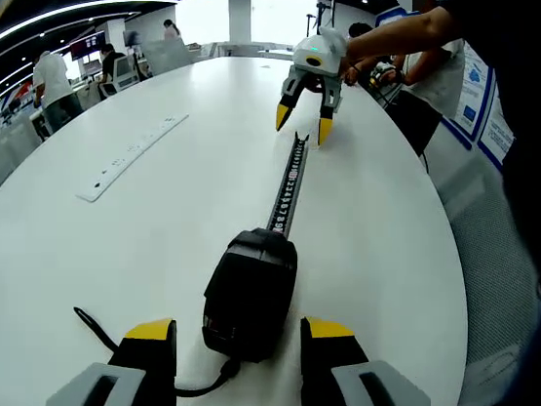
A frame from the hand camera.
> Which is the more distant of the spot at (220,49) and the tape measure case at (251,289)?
the spot at (220,49)
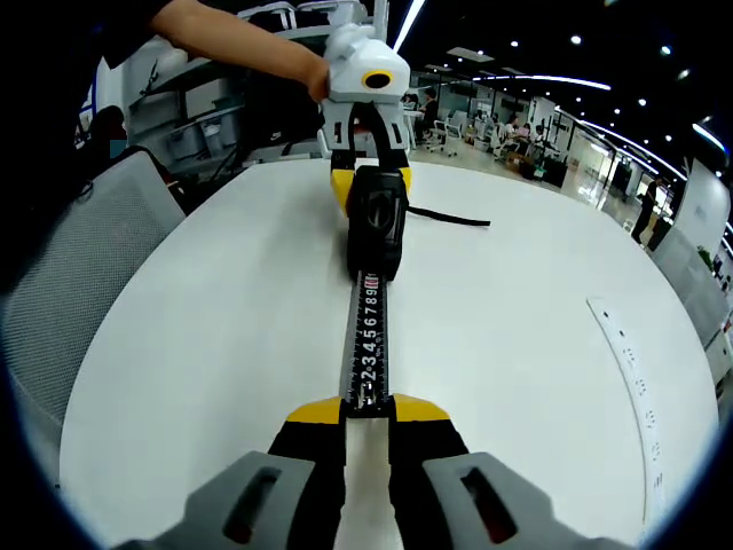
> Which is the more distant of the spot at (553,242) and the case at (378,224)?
the spot at (553,242)
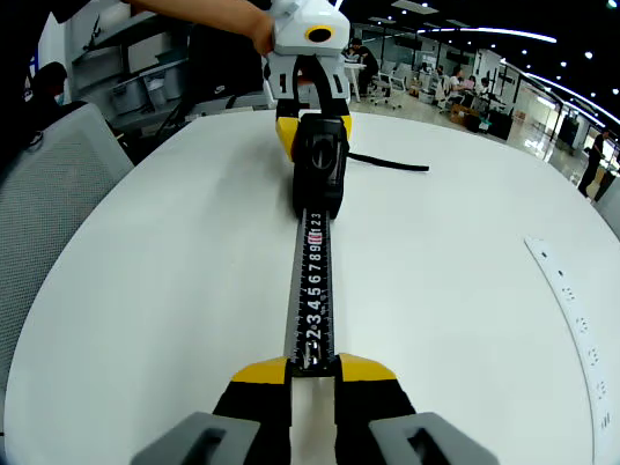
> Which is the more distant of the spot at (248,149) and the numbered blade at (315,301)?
the spot at (248,149)
